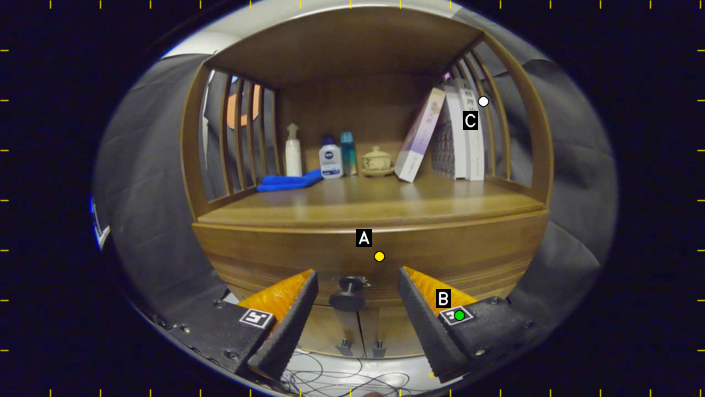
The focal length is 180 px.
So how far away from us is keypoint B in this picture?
Its depth is about 6.0cm.

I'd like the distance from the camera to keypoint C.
Approximately 22.2cm.

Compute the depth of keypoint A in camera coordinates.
Maybe 16.7cm.

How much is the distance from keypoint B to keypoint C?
Around 38.7cm, point to point.

